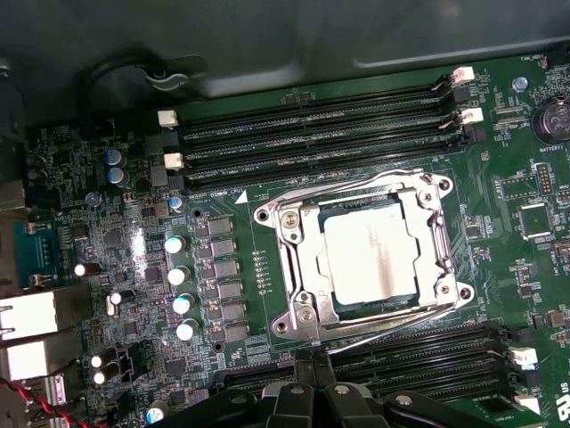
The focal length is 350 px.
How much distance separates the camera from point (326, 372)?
129 mm

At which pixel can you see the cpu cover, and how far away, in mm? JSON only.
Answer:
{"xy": [298, 242], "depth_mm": 173}

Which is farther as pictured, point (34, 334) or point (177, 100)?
point (177, 100)

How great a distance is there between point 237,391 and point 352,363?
0.274 ft

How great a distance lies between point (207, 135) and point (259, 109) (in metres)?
0.03

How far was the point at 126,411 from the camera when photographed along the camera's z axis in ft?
0.54

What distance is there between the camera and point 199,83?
171 millimetres

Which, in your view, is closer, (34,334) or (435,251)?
(34,334)

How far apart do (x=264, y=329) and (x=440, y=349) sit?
0.09 meters

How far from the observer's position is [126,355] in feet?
0.53

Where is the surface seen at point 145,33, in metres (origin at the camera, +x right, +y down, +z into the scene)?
(-0.051, -0.068, 0.128)

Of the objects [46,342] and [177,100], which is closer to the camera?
[46,342]

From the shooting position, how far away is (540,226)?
0.598ft

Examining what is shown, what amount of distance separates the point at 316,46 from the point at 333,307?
11.9 cm

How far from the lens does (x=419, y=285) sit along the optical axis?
0.17 meters

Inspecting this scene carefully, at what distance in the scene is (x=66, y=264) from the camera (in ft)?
0.56

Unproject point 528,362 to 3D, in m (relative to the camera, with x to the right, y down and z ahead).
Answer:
(0.111, 0.065, 0.159)

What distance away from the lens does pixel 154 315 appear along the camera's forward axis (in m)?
0.17
